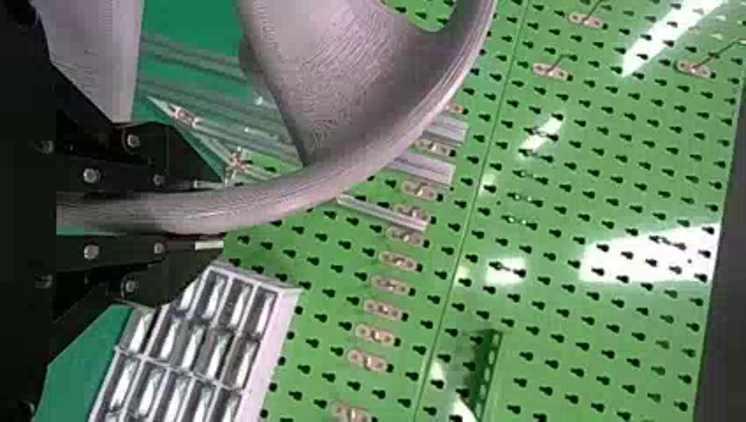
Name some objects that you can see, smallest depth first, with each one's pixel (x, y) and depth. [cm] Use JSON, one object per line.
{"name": "metal bar", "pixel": [431, 169], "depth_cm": 35.7}
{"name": "small metal bracket", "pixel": [358, 357], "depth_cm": 72.5}
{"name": "small metal bracket", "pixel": [368, 333], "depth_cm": 73.3}
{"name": "small metal bracket", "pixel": [393, 313], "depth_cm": 74.0}
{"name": "small metal bracket", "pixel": [391, 285], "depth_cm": 75.0}
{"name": "green perforated pegboard", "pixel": [563, 271], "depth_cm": 75.6}
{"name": "small metal bracket", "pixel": [398, 261], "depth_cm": 75.9}
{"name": "metal bar", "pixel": [347, 201], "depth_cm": 76.1}
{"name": "small metal bracket", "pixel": [409, 236], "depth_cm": 76.7}
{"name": "small metal bracket", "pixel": [412, 211], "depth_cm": 77.7}
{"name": "small metal bracket", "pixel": [419, 190], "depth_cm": 78.6}
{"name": "small metal bracket", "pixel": [424, 145], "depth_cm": 80.3}
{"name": "small metal bracket", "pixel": [687, 67], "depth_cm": 83.1}
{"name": "small metal bracket", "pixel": [541, 69], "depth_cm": 83.4}
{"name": "small metal bracket", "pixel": [579, 18], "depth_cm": 85.6}

